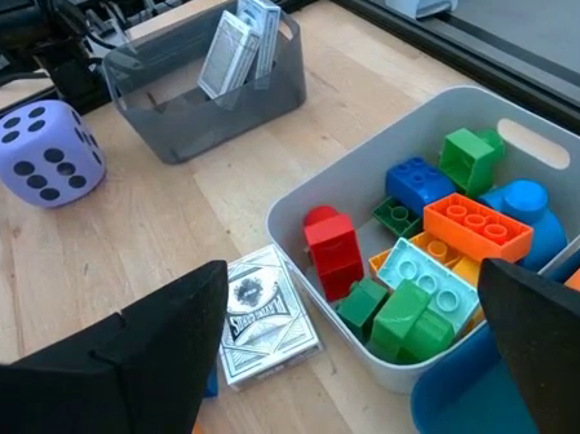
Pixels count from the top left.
Q: Which side should I shove the orange brick at pixel (466, 225) from, left or right, so it slides out of the frame across the more distant side edge?
[a] left
[b] right
A: b
Q: Suppose a fan blew on the dark grey bin at pixel (182, 122) from the side that faces the centre of the picture. Which way would it get pushed, right or left?
[a] left
[b] right
A: a
